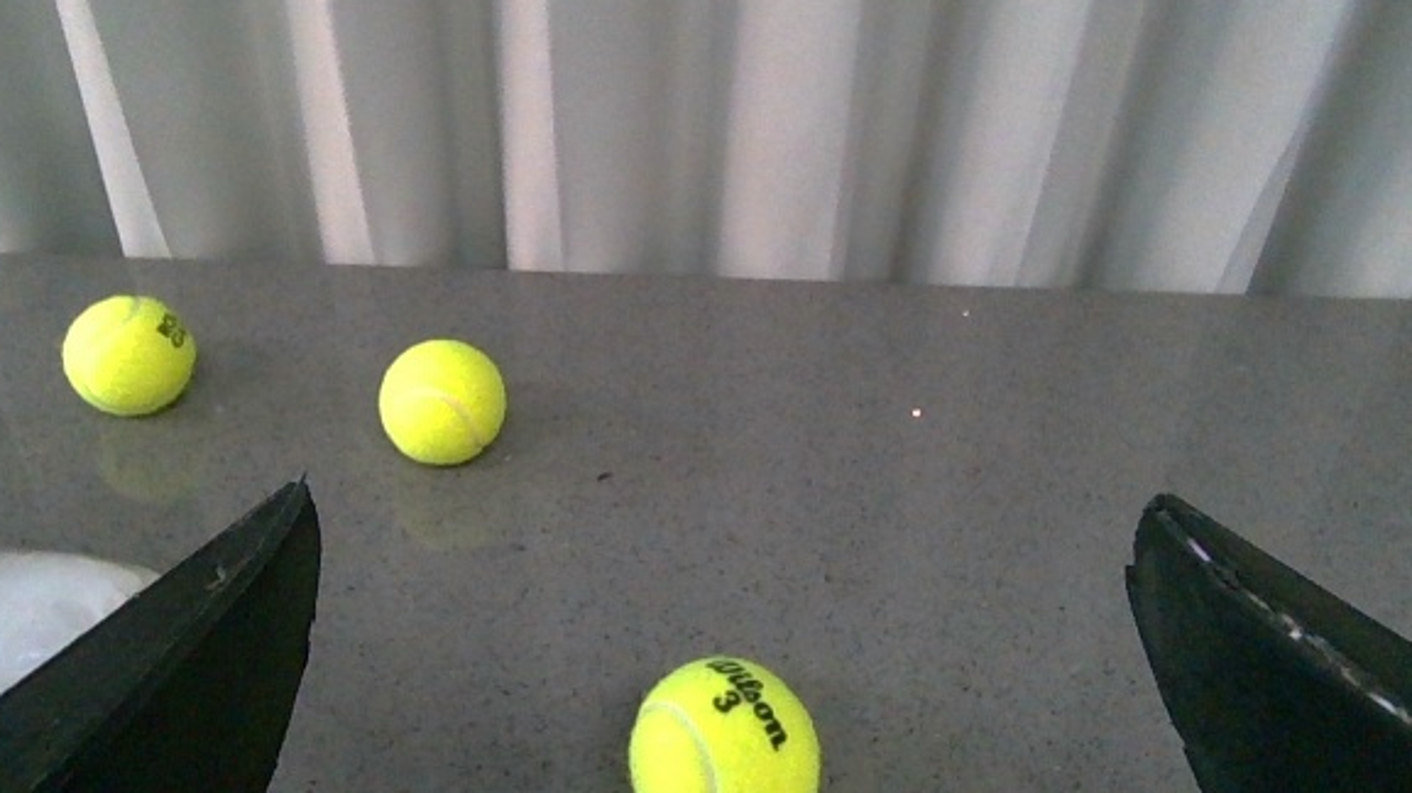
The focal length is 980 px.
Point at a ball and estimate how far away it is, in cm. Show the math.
Location: (723, 745)
Edge pixels: (630, 759), (818, 759)
Size in the image = 818 - 630 = 188 px
Actual size ≈ 6.6 cm
Distance from the camera = focal length · actual size / size in the image = 980 · 6.6 / 188 = 34.4 cm
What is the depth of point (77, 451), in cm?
54.2
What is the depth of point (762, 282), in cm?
72.0
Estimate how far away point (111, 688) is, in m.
0.07
